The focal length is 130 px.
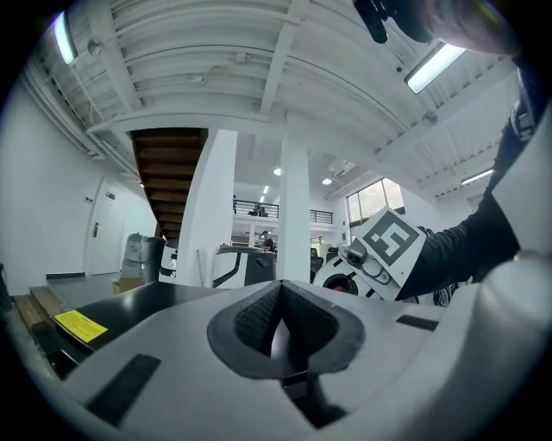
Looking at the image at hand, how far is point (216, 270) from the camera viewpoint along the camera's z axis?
129.3 cm

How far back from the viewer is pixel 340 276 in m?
0.178

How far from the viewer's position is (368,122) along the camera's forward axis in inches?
52.01

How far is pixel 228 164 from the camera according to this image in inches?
93.45

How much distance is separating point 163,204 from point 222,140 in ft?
5.983

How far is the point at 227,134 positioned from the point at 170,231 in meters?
2.517

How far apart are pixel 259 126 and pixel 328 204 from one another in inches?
288.36

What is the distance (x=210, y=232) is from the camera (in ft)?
5.363

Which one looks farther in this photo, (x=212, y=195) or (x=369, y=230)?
(x=212, y=195)

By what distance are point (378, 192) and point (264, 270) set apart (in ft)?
21.512

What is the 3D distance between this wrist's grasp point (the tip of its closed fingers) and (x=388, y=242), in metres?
0.131

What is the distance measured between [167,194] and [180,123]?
1417 millimetres

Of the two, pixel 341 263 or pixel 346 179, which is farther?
pixel 346 179

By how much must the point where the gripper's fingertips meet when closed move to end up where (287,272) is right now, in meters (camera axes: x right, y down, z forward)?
(0.054, 0.364, 0.815)

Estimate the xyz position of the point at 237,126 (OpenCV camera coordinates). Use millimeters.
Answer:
(-485, -1058, 1302)

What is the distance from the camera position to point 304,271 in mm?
962

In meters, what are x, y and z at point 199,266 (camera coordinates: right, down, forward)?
(-0.843, 0.529, 1.207)

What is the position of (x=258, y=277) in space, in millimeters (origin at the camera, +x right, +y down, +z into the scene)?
(-219, 640, 1279)

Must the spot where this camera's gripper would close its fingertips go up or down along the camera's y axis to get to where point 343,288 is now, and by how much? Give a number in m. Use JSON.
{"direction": "down", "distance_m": 0.059}

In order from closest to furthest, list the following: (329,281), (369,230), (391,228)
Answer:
1. (391,228)
2. (369,230)
3. (329,281)

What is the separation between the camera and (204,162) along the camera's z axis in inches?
46.65

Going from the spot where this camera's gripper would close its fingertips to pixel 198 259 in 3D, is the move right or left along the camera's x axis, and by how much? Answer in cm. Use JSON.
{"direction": "left", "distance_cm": 84.4}

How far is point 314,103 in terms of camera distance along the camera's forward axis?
122.0 cm

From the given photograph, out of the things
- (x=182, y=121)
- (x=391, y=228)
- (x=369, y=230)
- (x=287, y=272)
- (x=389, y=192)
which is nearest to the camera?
(x=391, y=228)

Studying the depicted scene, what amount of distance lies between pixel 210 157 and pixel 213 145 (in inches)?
6.27

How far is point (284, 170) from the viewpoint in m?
1.229

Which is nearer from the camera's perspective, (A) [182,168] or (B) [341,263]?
(B) [341,263]
